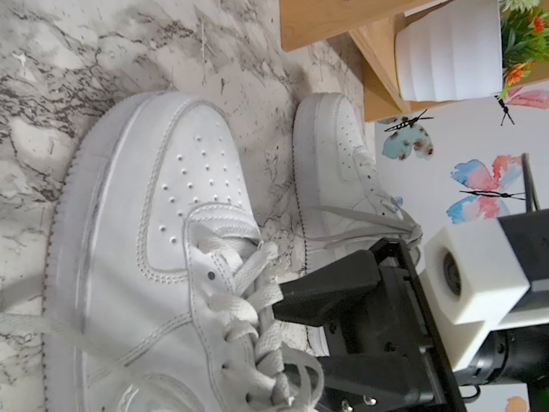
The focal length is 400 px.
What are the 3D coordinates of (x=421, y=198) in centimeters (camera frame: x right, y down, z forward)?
(28.1, -1.0, 88.2)

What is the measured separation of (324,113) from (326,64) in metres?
0.16

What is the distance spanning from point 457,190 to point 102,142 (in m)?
0.80

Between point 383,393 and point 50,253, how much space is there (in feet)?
0.54

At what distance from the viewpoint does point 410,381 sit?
0.20m

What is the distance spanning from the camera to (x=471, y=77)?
58.8cm

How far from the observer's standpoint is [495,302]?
0.536 ft

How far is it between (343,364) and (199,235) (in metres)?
0.09

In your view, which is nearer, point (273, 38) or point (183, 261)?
point (183, 261)

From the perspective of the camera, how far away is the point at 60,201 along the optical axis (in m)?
0.18

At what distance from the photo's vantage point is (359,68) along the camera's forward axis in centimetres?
76.6

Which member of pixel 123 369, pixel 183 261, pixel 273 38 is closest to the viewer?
pixel 123 369

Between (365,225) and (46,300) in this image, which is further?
(365,225)

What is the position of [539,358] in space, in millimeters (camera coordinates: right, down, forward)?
(137, 77, 243)

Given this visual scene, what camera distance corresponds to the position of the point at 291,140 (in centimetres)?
46.1

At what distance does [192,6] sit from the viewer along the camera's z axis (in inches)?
11.86

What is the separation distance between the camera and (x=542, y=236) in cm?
16.2

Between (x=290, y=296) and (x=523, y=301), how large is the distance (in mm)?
96

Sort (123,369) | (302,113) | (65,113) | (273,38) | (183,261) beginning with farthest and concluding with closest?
(302,113)
(273,38)
(65,113)
(183,261)
(123,369)

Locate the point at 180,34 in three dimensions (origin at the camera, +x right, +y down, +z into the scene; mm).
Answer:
(-68, -113, 284)

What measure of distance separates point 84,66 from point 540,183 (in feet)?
2.68

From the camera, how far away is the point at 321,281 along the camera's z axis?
0.22m

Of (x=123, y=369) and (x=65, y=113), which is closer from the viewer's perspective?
(x=123, y=369)
